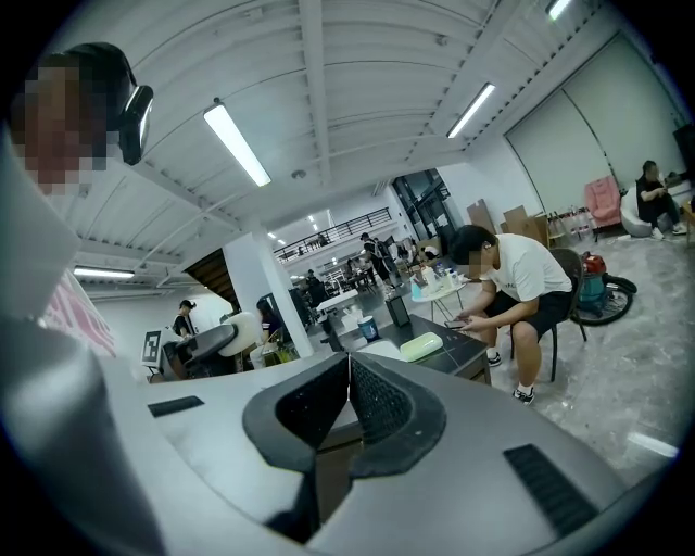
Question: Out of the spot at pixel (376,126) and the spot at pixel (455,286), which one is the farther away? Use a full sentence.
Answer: Of the spot at pixel (376,126) and the spot at pixel (455,286), the one sitting further away is the spot at pixel (376,126).

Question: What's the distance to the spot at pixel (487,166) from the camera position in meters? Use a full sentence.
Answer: From the lens, the spot at pixel (487,166) is about 2.86 meters away.

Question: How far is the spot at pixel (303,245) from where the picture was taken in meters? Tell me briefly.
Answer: The depth of the spot at pixel (303,245) is 4.70 meters.

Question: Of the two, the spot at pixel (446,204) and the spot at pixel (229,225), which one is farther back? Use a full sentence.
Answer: Of the spot at pixel (446,204) and the spot at pixel (229,225), the one sitting further away is the spot at pixel (446,204).

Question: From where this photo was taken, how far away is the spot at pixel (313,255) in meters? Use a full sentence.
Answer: From where the picture was taken, the spot at pixel (313,255) is about 4.63 meters away.

